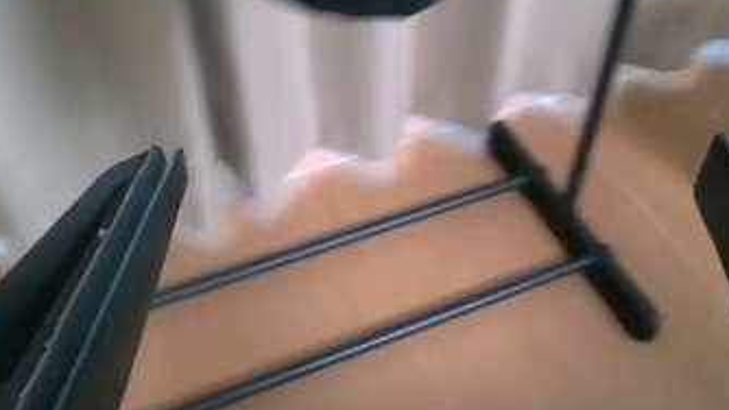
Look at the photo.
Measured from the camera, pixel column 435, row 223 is 1.047 metres away.
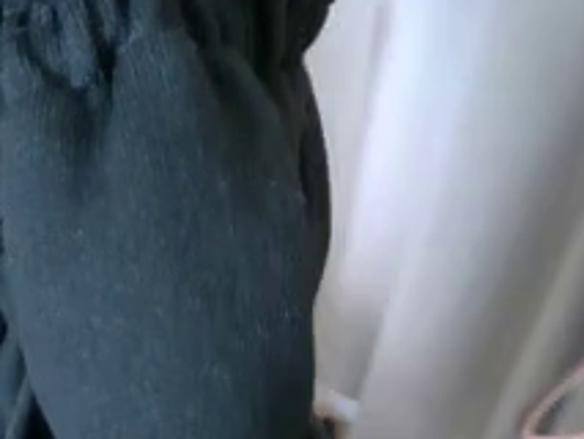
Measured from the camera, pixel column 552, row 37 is 0.874 metres away.
